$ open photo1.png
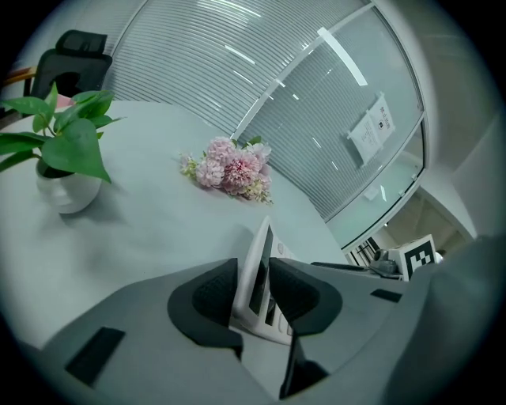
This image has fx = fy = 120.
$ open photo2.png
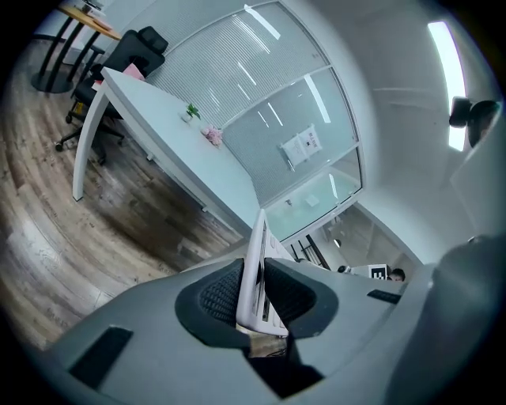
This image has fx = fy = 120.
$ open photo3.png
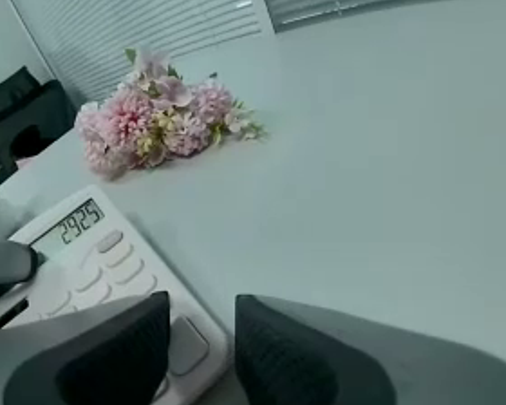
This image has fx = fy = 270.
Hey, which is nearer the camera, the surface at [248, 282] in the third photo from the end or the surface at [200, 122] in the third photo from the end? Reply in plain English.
Looks like the surface at [248, 282] in the third photo from the end.
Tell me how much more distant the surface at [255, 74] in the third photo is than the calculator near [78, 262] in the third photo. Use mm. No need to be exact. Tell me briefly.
246 millimeters more distance.
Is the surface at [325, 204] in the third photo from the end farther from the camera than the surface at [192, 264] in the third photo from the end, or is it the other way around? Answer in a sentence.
The surface at [325, 204] in the third photo from the end is further.
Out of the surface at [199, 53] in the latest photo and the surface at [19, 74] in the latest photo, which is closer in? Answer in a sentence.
The surface at [199, 53] in the latest photo is closer.
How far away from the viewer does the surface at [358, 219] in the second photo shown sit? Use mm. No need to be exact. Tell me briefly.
Approximately 3889 millimeters.
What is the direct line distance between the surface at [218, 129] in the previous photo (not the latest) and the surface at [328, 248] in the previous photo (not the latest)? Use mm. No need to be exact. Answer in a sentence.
My estimate is 6705 millimeters.
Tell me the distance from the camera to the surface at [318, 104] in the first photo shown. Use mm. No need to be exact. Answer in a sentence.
It's roughly 534 millimeters from the lens.
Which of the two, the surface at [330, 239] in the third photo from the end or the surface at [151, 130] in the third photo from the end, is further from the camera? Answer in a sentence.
The surface at [330, 239] in the third photo from the end sits farther back.
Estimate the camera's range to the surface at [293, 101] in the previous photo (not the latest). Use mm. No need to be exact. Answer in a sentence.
I'd estimate 1076 millimeters.
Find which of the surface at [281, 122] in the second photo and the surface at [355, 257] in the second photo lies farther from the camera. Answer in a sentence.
I think the surface at [355, 257] in the second photo.
